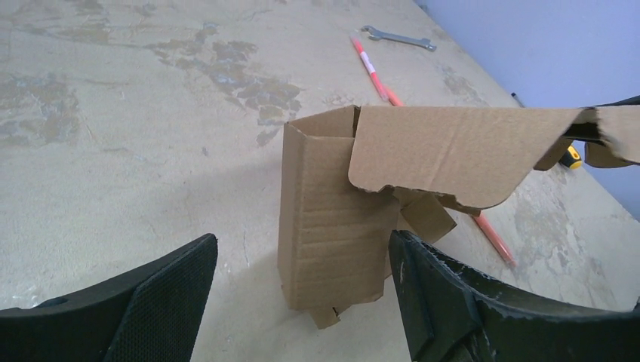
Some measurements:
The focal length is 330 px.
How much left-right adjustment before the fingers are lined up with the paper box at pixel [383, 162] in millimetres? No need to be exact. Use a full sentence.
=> The left/right displacement of the paper box relative to the tool tip is 31 millimetres to the right.
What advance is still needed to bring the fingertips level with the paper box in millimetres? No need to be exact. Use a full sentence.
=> Counting only the direction the gripper points, the paper box is ahead of the jaw tips by 13 millimetres.
